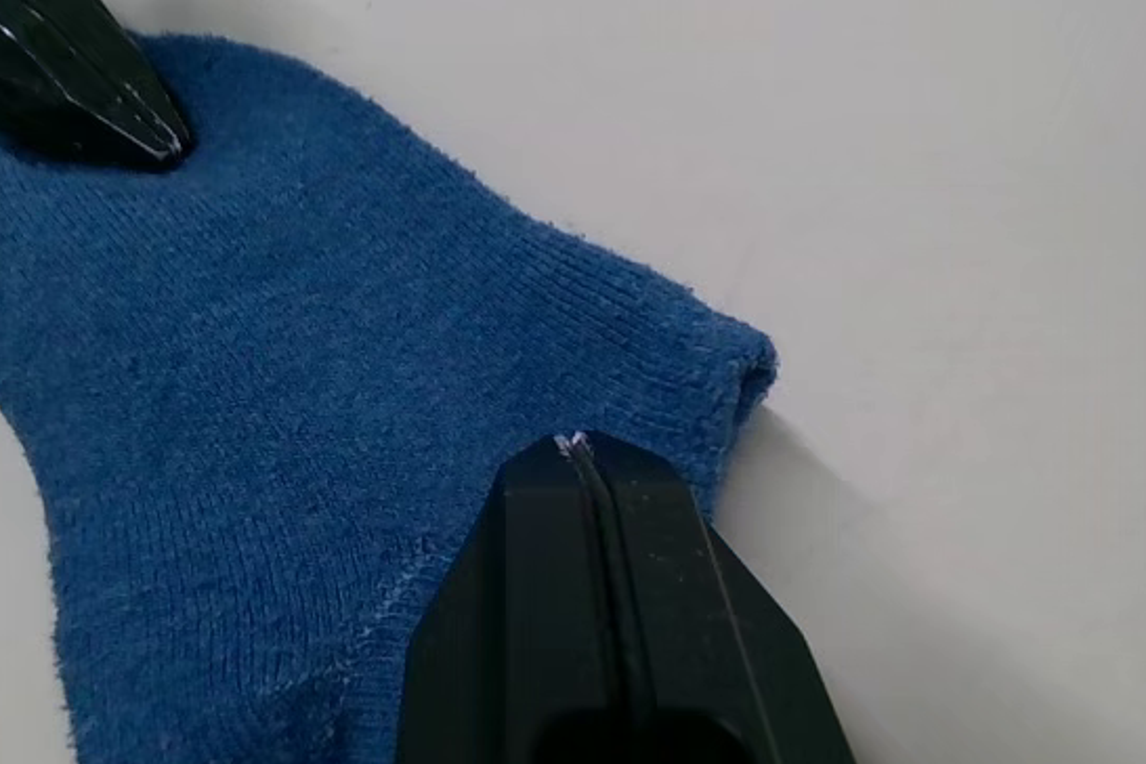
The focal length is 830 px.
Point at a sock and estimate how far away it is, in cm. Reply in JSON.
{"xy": [265, 359], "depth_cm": 11.1}
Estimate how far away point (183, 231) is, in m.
0.12
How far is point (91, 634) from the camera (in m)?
0.09
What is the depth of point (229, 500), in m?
0.10
